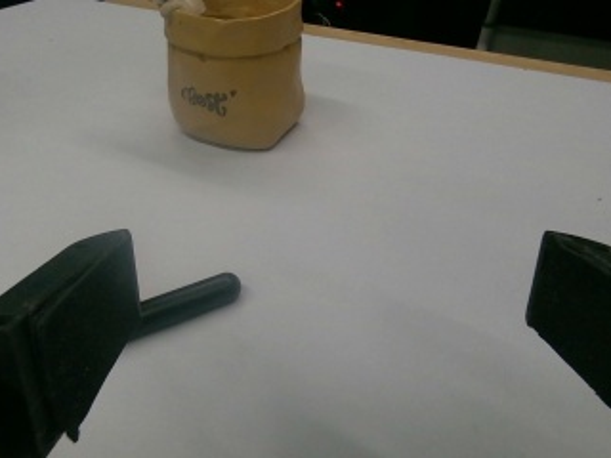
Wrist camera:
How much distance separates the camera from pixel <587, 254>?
7.9 centimeters
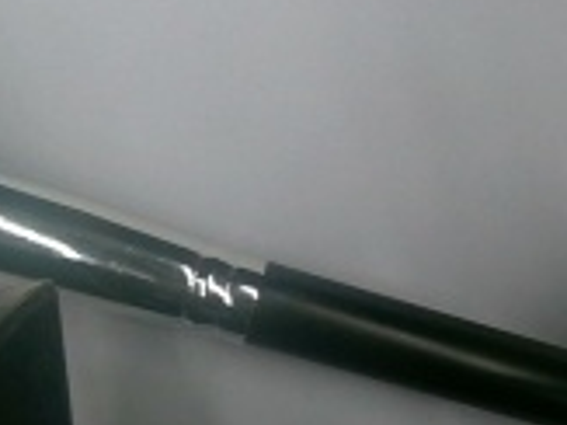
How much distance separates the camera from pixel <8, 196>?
10.2 centimeters
